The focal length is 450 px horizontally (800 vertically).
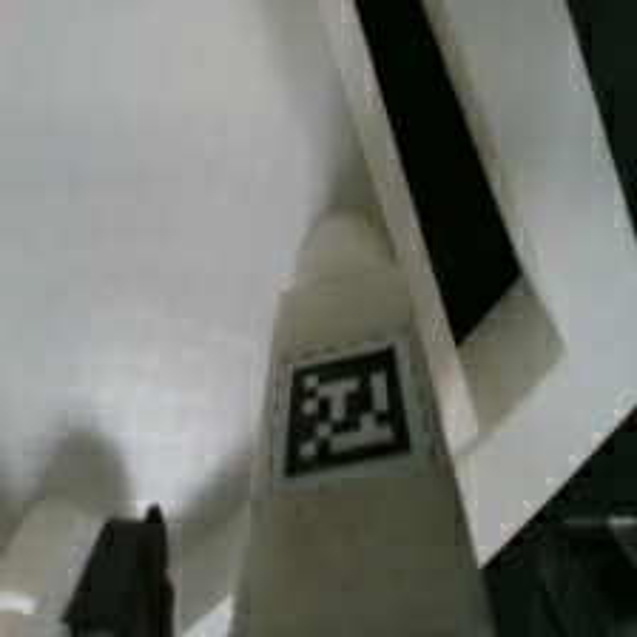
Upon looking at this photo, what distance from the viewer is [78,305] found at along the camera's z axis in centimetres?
13.7

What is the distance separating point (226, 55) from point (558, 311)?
0.301ft

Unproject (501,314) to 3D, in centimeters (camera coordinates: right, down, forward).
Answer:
(5.0, 0.0, 12.6)

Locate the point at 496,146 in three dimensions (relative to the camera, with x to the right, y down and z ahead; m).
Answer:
(0.038, -0.021, 0.099)

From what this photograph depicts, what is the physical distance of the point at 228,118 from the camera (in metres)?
0.124

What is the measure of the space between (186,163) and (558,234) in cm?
9.7

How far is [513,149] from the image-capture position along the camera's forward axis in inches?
3.92

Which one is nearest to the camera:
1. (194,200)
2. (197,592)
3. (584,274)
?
(584,274)

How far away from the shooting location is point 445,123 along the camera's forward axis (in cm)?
12.1

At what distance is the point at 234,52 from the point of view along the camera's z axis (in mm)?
120

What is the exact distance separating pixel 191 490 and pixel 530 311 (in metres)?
0.110

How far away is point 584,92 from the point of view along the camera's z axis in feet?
0.316

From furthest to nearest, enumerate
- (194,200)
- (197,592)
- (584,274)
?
(197,592) > (194,200) > (584,274)

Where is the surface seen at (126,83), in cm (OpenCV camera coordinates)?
(-5.3, -3.5, 12.2)

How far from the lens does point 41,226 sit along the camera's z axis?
13.2cm

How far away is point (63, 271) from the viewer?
0.135 metres

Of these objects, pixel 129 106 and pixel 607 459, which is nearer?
pixel 129 106

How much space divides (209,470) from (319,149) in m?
0.071

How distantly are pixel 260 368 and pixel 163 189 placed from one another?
1.62 inches

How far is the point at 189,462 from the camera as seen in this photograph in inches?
5.87

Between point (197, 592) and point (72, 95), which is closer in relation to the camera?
point (72, 95)
